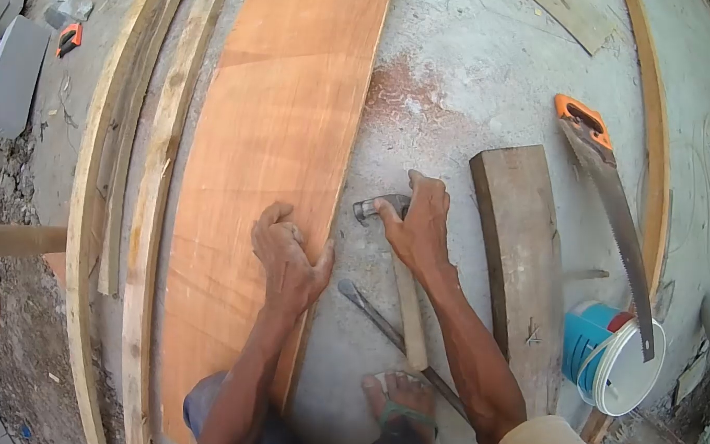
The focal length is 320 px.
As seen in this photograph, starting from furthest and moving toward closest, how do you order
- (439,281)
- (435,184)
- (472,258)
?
(472,258)
(435,184)
(439,281)

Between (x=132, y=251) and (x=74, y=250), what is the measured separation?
15.5 centimetres

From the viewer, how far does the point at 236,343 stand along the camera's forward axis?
0.506m

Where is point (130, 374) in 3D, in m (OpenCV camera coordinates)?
(-0.470, 0.313, 0.498)

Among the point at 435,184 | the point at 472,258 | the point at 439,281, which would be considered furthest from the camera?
the point at 472,258

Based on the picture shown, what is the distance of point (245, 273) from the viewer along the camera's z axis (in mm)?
499

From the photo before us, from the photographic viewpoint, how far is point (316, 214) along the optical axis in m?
0.479

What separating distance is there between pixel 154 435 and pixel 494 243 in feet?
2.965

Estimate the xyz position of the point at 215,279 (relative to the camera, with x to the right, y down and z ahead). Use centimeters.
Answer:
(-23.9, 9.7, 51.0)

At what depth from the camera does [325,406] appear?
0.544 m

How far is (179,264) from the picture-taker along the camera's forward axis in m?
0.534

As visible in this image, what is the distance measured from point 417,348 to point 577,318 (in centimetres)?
32.6

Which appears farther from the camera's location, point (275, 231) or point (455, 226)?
point (455, 226)

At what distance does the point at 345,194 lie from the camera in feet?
1.824

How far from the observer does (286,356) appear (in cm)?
46.6

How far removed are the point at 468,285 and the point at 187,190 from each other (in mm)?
536

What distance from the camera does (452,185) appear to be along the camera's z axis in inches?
21.54

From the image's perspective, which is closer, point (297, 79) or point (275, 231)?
point (275, 231)

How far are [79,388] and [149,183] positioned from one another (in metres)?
0.542

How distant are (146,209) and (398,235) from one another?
463mm

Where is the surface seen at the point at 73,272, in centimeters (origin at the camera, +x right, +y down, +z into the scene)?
(-59.0, 9.2, 47.8)

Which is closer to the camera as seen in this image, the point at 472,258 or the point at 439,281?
the point at 439,281

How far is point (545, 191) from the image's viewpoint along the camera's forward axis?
1.475ft
